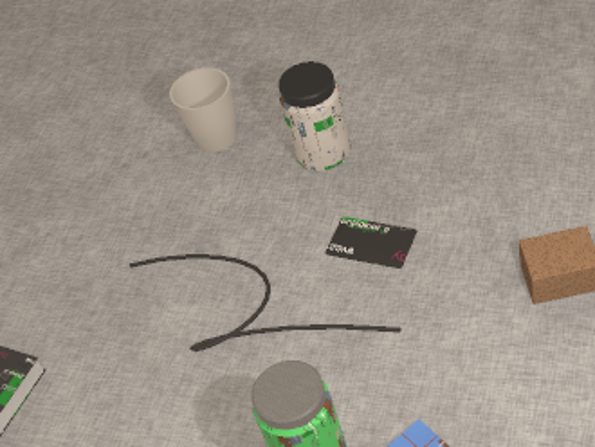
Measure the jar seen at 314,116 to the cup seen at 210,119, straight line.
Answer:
5.4 inches
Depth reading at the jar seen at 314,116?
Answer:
45.0 inches
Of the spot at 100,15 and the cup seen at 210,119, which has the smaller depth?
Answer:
the cup seen at 210,119
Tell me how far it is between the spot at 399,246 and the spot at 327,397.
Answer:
10.8 inches
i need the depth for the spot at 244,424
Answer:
39.7 inches
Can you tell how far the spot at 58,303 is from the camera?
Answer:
45.5 inches
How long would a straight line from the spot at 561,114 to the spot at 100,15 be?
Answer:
25.5 inches
